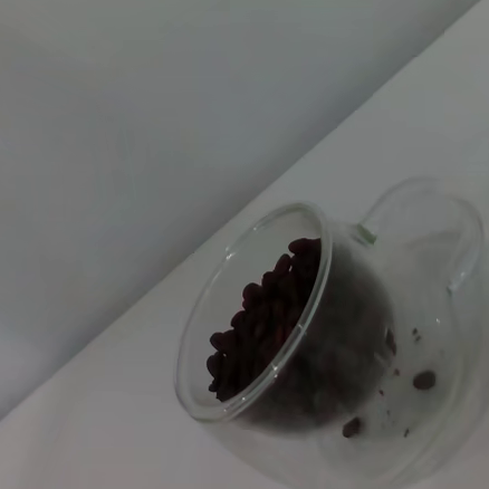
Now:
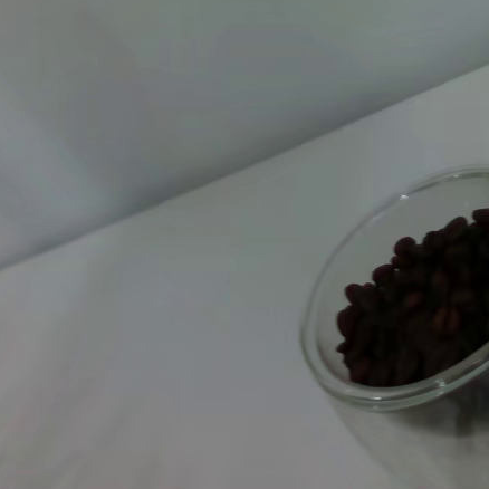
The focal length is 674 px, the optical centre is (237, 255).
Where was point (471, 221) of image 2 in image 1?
[292, 255]
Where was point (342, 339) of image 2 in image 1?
[212, 379]
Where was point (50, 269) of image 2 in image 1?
[2, 443]
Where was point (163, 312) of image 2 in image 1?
[104, 439]
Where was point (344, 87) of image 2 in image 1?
[215, 195]
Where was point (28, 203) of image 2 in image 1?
out of view
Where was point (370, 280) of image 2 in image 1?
[230, 327]
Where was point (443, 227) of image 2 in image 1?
[275, 267]
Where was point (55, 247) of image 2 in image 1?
[4, 421]
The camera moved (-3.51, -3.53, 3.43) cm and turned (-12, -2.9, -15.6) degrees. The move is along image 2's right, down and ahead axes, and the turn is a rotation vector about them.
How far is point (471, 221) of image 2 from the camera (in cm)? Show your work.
Match in image 1: (292, 255)
Lens distortion: small
With the camera's turn undone = (292, 255) rotated by (12, 2.9, 15.6) degrees = (345, 133)
Parallax in x = 345 - 471 = -126 px
Pixels from centre = 345 - 237 = 108 px
Depth = (focal length * move right - pixels from centre * move ahead) / parallax = (674 * (-3.51) - 108 * 3.43) / (-126) = (-2365.74 - 370.44) / (-126) = -2736.18 / (-126) = 21.7 cm
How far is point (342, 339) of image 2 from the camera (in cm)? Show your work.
Match in image 1: (212, 379)
Lens distortion: small
With the camera's turn undone = (212, 379) rotated by (12, 2.9, 15.6) degrees = (233, 232)
Parallax in x = 233 - 342 = -109 px
Pixels from centre = 233 - 237 = -4 px
Depth = (focal length * move right - pixels from centre * move ahead) / parallax = (674 * (-3.51) - (-4) * 3.43) / (-109) = (-2365.74 - (-13.72)) / (-109) = -2352.02 / (-109) = 21.6 cm
